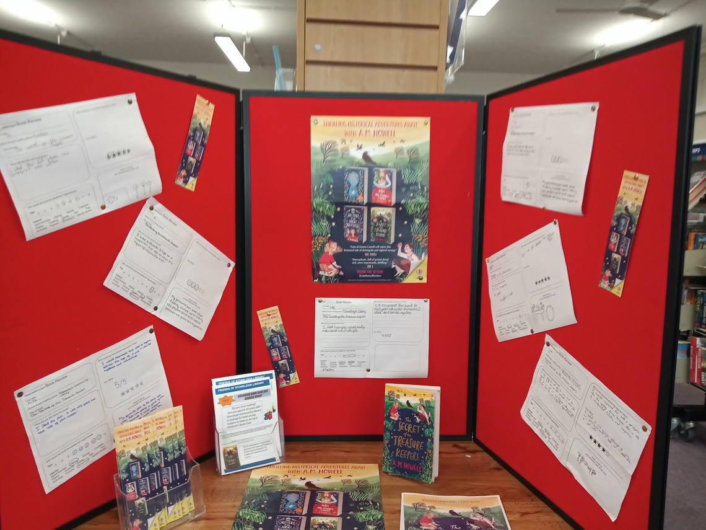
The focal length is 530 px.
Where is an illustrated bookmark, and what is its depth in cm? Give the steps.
Pixel: (622, 232)
Endpoints: (610, 291), (635, 172)
Size in pixels = sqrt((635 - 610)**2 + (291 - 172)**2) = 122 px
Actual size ~ 21.1 cm
Distance from the camera = focal length * actual size / size in pixels = 530 * 21.1 / 122 = 91.7 cm
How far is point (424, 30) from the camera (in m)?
1.28
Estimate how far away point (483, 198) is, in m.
1.25
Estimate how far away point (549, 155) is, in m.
1.05
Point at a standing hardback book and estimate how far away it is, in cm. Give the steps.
Pixel: (412, 431)
Endpoints: (410, 384), (412, 478)
Size in pixels = sqrt((412 - 410)**2 + (478 - 384)**2) = 94 px
Actual size ~ 20.4 cm
Distance from the camera = focal length * actual size / size in pixels = 530 * 20.4 / 94 = 115.0 cm
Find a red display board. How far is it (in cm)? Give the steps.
Pixel: (294, 255)
Endpoints: (339, 94), (373, 433)
Size in pixels = sqrt((373 - 339)**2 + (433 - 94)**2) = 341 px
Actual size ~ 80.6 cm
Distance from the camera = focal length * actual size / size in pixels = 530 * 80.6 / 341 = 125.3 cm
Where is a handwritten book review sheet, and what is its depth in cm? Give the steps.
Pixel: (585, 425)
Endpoints: (544, 338), (626, 492)
Size in pixels = sqrt((626 - 544)**2 + (492 - 338)**2) = 174 px
Actual size ~ 32.4 cm
Distance from the camera = focal length * actual size / size in pixels = 530 * 32.4 / 174 = 98.7 cm
